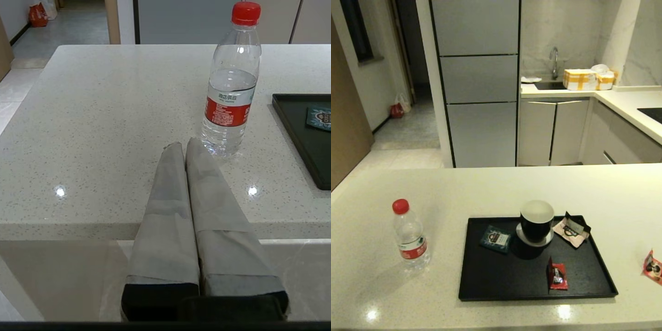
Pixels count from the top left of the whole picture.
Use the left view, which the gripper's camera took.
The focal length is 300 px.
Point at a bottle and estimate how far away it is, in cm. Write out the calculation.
Position in the image: (231, 83)
Opposite edges: (209, 74), (256, 83)
Apparent span = √((256 - 209)² + (83 - 74)²) = 48 px
Actual span ≈ 6.2 cm
Distance from the camera = focal length · actual span / apparent span = 300 · 6.2 / 48 = 38.8 cm
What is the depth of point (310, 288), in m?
1.14
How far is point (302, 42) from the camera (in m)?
1.80
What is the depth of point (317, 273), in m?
1.18
